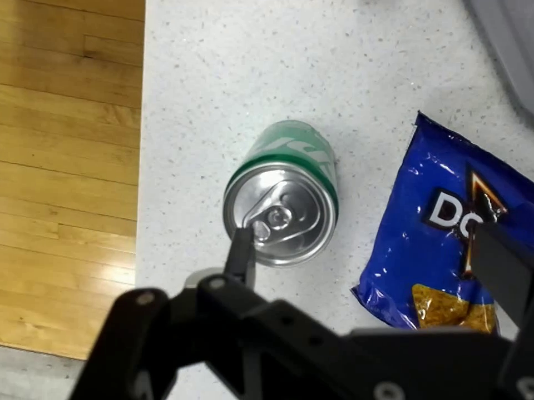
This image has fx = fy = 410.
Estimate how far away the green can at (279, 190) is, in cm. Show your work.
Real span ≈ 5.3 cm
Opposite edges: (241, 165), (334, 227)
Apparent span = sqrt((334 - 241)^2 + (227 - 165)^2) = 112 px
Depth = focal length * real span / apparent span = 410 * 5.3 / 112 = 19.4 cm
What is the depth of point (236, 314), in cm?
9.8
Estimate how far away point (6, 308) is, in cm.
144.5
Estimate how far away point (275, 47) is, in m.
0.27
